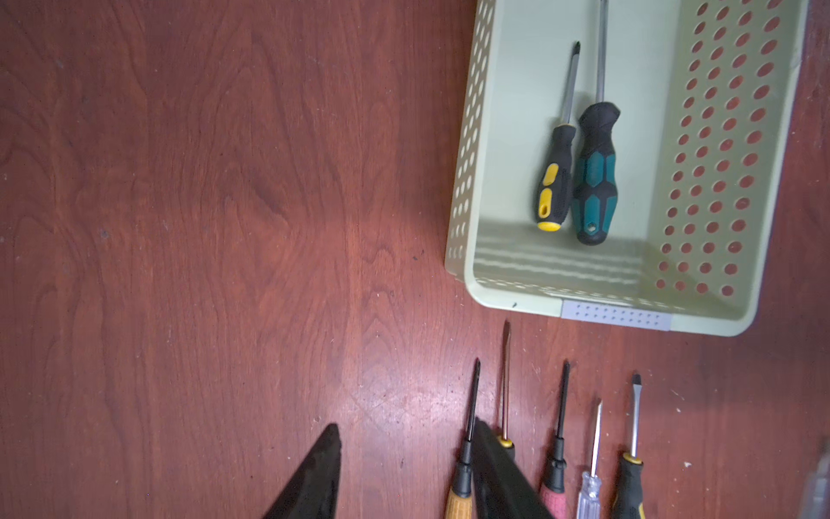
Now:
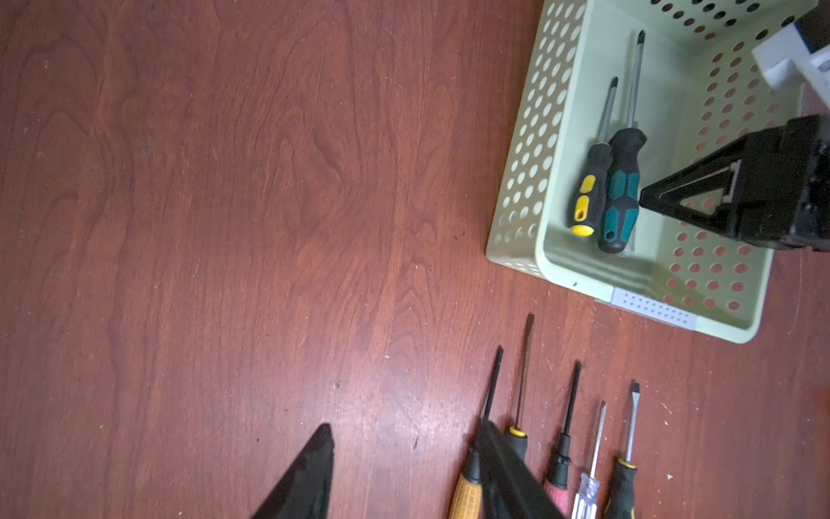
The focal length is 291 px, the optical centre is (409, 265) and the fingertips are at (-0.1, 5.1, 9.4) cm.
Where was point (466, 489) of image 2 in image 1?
[455, 503]
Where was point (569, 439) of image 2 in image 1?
[563, 441]
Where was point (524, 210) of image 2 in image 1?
[457, 229]
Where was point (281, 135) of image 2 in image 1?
[223, 193]
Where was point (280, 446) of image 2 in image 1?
[273, 480]
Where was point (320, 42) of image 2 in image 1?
[245, 89]
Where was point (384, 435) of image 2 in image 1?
[369, 459]
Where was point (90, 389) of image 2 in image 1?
[101, 452]
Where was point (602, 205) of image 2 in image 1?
[568, 197]
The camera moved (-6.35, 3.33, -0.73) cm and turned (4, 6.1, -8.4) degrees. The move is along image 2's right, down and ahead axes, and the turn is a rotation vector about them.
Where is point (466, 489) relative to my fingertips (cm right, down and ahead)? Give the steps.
In image 1: (455, 503)
Lens distortion: small
With the camera's turn undone = (455, 503) rotated by (-4, -6.1, 8.4) degrees = (387, 540)
Shift in x = 387 − 466 = -79 px
Pixels from centre = 387 − 409 = -22 px
Depth = (focal length × move right − pixels from centre × move ahead) / shift = (291 × (-6.35) − (-22) × (-0.73)) / (-79) = (-1847.85 − 16.06) / (-79) = -1863.91 / (-79) = 23.6 cm
Right of the camera ≈ 4.7 cm
Down from the camera ≈ 16.9 cm
From the fingertips = (right, down, depth) − fingertips = (4.7, 16.9, 23.6) − (-0.1, 5.1, 9.4) = (4.8, 11.8, 14.2) cm
If I closed now, would that point be between the fingertips? no
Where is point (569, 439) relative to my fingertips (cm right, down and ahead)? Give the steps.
In image 1: (563, 441)
Lens distortion: small
With the camera's turn undone = (563, 441) rotated by (-4, -6.1, 8.4) degrees = (503, 480)
Shift in x = 503 − 569 = -66 px
Pixels from centre = 503 − 409 = 94 px
Depth = (focal length × move right − pixels from centre × move ahead) / shift = (291 × (-6.35) − 94 × (-0.73)) / (-66) = (-1847.85 − (-68.62)) / (-66) = -1779.23 / (-66) = 27.0 cm
Right of the camera ≈ 14.9 cm
Down from the camera ≈ 15.0 cm
From the fingertips = (right, down, depth) − fingertips = (14.9, 15.0, 27.0) − (-0.1, 5.1, 9.4) = (15.0, 9.9, 17.6) cm
If I closed now, would that point be between the fingertips? no
